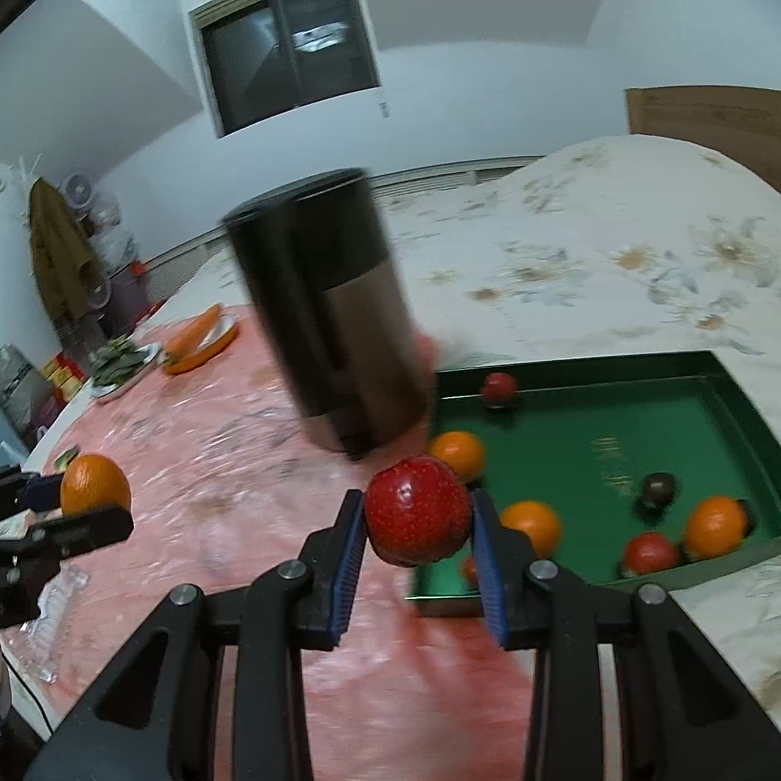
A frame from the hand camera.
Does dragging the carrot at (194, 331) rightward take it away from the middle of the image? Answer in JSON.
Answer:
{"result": "no"}
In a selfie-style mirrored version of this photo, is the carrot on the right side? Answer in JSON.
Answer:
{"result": "yes"}
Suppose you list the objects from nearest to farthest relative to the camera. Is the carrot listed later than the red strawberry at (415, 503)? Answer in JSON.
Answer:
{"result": "yes"}
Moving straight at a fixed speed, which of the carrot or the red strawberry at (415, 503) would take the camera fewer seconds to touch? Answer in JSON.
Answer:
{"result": "the red strawberry"}
